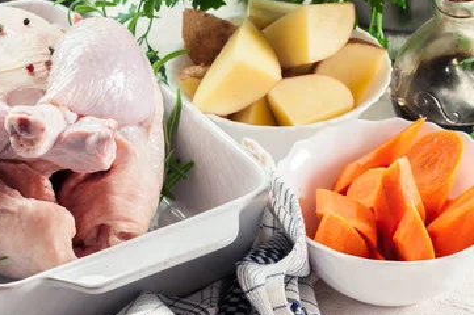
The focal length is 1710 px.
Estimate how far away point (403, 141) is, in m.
1.10
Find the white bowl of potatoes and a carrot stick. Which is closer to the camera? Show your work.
White bowl of potatoes: pixel (280, 70), depth ≈ 119.4 cm
Carrot stick: pixel (395, 201), depth ≈ 105.0 cm
Depths: 105.0 < 119.4
Closer to the camera: carrot stick
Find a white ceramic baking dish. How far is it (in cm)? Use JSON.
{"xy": [78, 281], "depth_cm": 96.1}
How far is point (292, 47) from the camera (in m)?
1.21
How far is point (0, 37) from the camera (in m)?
1.11
